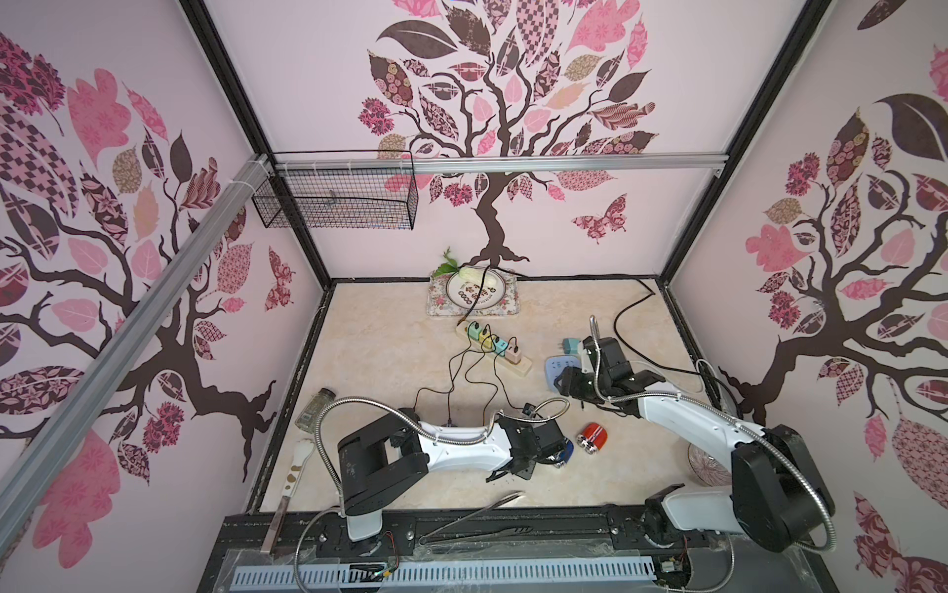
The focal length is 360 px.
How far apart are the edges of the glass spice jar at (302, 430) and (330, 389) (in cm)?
11.2
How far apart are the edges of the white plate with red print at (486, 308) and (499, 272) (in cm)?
13.8
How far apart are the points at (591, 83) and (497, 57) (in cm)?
22.3
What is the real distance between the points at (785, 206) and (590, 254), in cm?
52.1
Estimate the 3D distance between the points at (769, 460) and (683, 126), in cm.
85.0
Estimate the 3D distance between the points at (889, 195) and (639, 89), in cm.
50.6
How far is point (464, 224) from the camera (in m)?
1.124
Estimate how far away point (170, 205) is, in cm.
64.7
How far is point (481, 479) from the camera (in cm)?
82.8
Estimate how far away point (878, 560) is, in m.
0.624
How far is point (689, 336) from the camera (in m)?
1.147
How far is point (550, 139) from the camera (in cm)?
92.0
